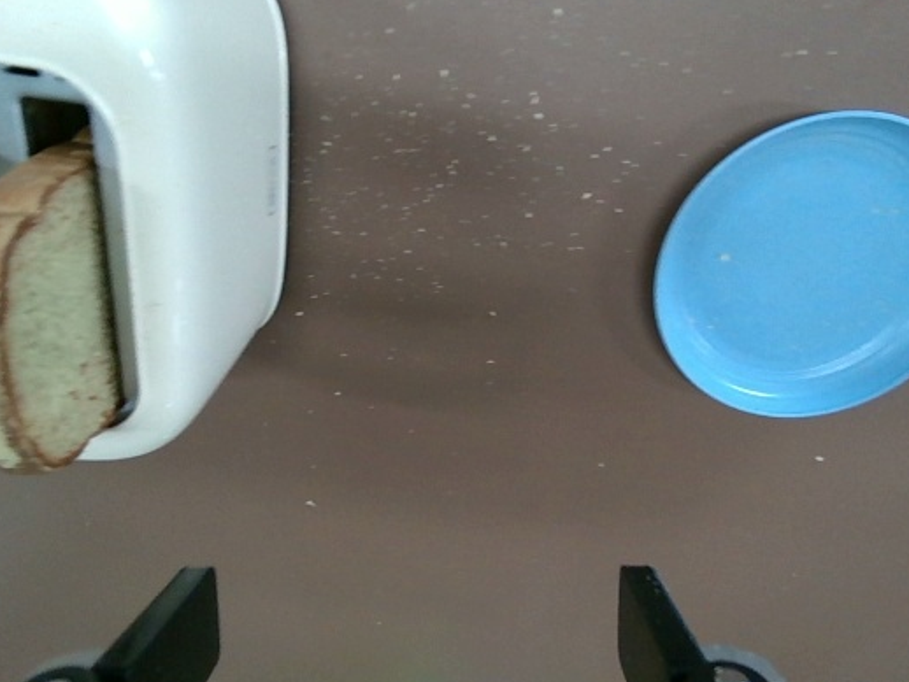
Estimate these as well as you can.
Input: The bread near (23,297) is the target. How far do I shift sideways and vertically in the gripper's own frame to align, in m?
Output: left 0.131m, up 0.066m
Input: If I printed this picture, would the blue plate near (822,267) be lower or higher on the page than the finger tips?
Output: higher
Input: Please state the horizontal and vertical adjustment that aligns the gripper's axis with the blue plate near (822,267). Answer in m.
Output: right 0.234m, up 0.074m
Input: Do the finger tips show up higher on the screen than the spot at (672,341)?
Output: no
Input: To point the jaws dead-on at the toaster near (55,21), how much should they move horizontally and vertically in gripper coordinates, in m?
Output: left 0.127m, up 0.157m
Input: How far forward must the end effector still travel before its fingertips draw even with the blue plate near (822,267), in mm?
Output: 267mm
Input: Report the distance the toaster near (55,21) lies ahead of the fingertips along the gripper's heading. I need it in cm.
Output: 7.5cm
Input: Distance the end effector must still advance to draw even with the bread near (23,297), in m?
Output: 0.058m
